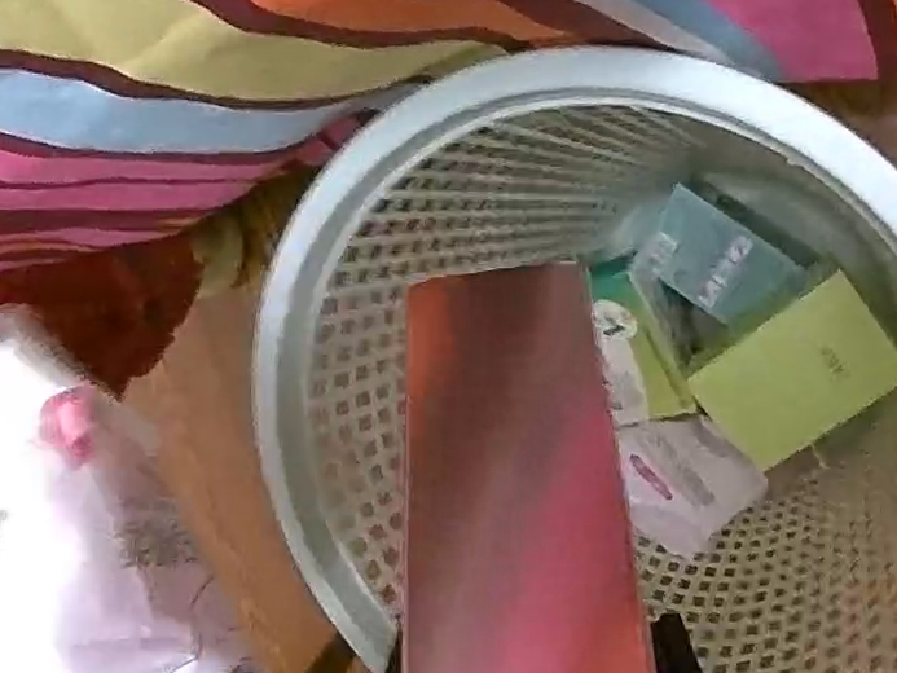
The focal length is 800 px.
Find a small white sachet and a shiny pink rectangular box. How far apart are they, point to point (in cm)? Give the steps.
Small white sachet: at (686, 483), depth ≈ 39.1 cm
Shiny pink rectangular box: at (518, 548), depth ≈ 10.1 cm
Difference across the image ≈ 7.4 cm
Depth difference = 39.1 - 10.1 = 29.0 cm
Total distance = sqrt(difference across the image^2 + depth difference^2) = sqrt(7.4^2 + 29.0^2) = 29.9 cm
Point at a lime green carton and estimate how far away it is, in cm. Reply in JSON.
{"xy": [803, 366], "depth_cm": 33.3}
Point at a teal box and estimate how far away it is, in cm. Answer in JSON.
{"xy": [712, 263], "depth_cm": 36.6}
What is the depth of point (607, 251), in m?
0.387
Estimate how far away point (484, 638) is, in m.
0.094
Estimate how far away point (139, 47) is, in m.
0.127
